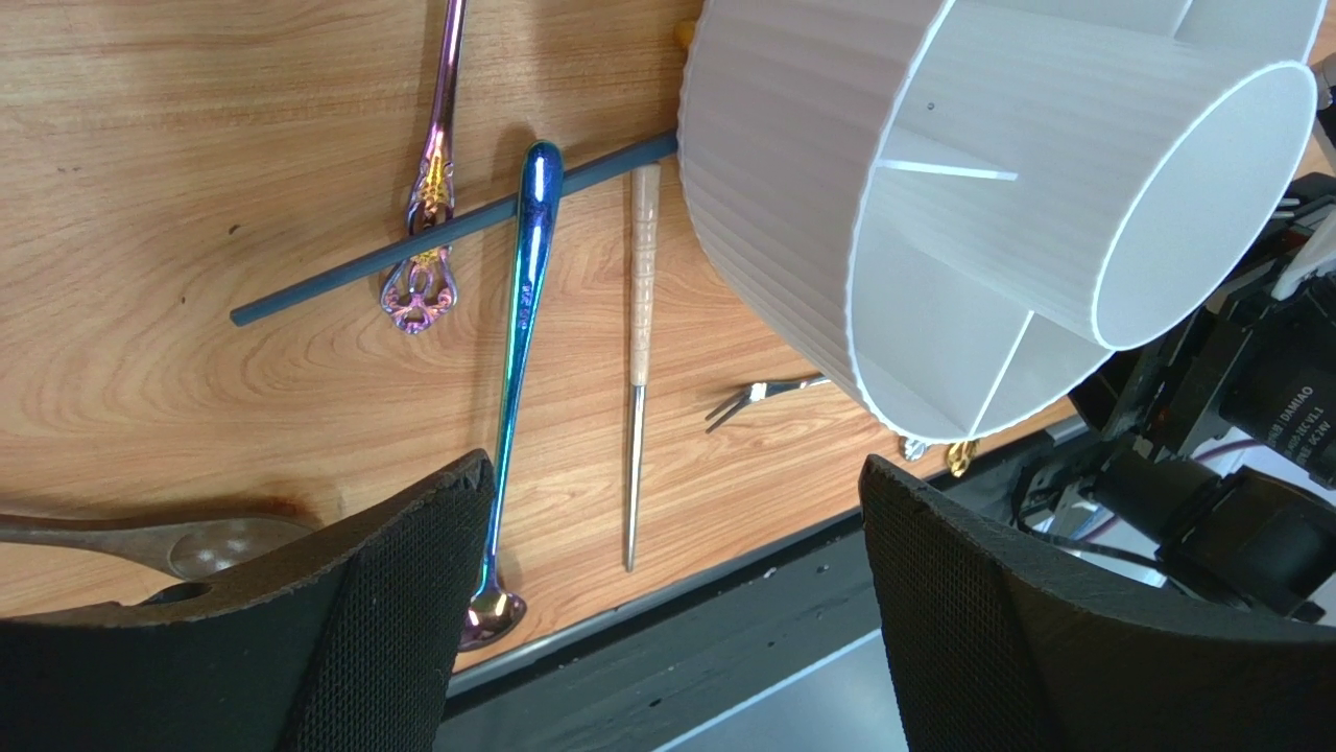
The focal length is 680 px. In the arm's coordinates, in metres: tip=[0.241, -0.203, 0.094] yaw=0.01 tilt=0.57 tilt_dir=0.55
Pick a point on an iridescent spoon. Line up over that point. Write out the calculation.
Iridescent spoon: pixel (519, 361)
Going straight down, the gripper lands at: (540, 303)
Gap right in the picture: about -0.012 m
Gap up in the picture: about -0.011 m
Picture right, in the arm's axes = (cos(yaw), sin(yaw)) = (cos(0.01), sin(0.01)) = (1.000, 0.010)
Picture up, in the arm's axes = (-sin(yaw), cos(yaw)) = (-0.010, 1.000)
Move = gap right * picture right + gap up * picture up = -0.012 * (1.000, 0.010) + (-0.011) * (-0.010, 1.000) = (-0.012, -0.011) m
New position = tip + move = (0.241, -0.203) + (-0.012, -0.011) = (0.229, -0.214) m
Length of the move = sqrt((-0.012)^2 + (-0.011)^2) = 0.016 m
Already lined up (within 0.02 m)? 0.016 < 0.02, so yes
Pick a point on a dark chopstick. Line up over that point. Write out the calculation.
Dark chopstick: pixel (330, 279)
Going straight down, the gripper lands at: (540, 303)
Gap right in the picture: about -0.056 m
Gap up in the picture: about 0.027 m
Picture right, in the arm's axes = (cos(yaw), sin(yaw)) = (cos(0.01), sin(0.01)) = (1.000, 0.010)
Picture up, in the arm's axes = (-sin(yaw), cos(yaw)) = (-0.010, 1.000)
Move = gap right * picture right + gap up * picture up = -0.056 * (1.000, 0.010) + 0.027 * (-0.010, 1.000) = (-0.056, 0.026) m
New position = tip + move = (0.241, -0.203) + (-0.056, 0.026) = (0.185, -0.177) m
Length of the move = sqrt((-0.056)^2 + 0.026^2) = 0.062 m
Already lined up (within 0.02 m)? 0.062 >= 0.02, so no
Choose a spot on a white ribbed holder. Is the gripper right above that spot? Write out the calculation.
White ribbed holder: pixel (816, 205)
Going straight down, the gripper lands at: (540, 303)
Gap right in the picture: about 0.037 m
Gap up in the picture: about 0.052 m
Picture right, in the arm's axes = (cos(yaw), sin(yaw)) = (cos(0.01), sin(0.01)) = (1.000, 0.010)
Picture up, in the arm's axes = (-sin(yaw), cos(yaw)) = (-0.010, 1.000)
Move = gap right * picture right + gap up * picture up = 0.037 * (1.000, 0.010) + 0.052 * (-0.010, 1.000) = (0.036, 0.052) m
New position = tip + move = (0.241, -0.203) + (0.036, 0.052) = (0.277, -0.151) m
Length of the move = sqrt(0.036^2 + 0.052^2) = 0.063 m
Lined up (within 0.02 m)? 0.063 >= 0.02, so no
